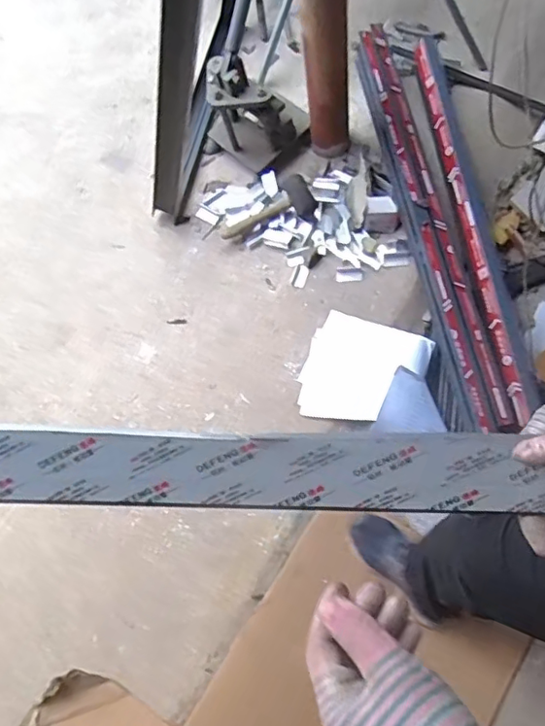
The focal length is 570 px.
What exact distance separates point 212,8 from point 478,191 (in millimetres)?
1139

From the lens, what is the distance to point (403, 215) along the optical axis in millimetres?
1467

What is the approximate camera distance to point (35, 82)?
200.0cm

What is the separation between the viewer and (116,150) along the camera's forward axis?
1.826 m

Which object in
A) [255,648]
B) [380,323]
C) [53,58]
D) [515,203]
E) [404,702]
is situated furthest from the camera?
[53,58]

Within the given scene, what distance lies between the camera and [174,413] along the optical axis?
1.428 metres

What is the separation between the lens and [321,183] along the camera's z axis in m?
1.632

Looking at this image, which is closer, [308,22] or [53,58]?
[308,22]

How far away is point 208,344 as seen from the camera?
1514 mm

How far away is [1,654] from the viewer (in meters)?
1.276

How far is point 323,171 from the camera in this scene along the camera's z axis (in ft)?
5.493

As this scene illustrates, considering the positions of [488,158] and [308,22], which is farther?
[488,158]

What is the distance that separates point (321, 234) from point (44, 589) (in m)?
1.101

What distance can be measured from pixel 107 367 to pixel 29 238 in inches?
20.35

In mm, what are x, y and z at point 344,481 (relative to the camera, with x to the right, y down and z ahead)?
(53, 87, 414)

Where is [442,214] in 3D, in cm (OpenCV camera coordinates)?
(44.4, -38.7, 146.2)

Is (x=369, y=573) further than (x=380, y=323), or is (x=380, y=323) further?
(x=380, y=323)

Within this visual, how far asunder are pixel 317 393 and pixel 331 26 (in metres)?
0.847

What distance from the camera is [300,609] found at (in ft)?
4.023

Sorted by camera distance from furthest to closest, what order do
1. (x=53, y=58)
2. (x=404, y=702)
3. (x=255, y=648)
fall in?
1. (x=53, y=58)
2. (x=255, y=648)
3. (x=404, y=702)

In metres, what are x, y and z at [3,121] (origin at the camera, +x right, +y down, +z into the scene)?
(-0.868, -0.781, 1.934)

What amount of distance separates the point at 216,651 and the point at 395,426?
0.616m

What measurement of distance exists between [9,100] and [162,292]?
3.148 ft
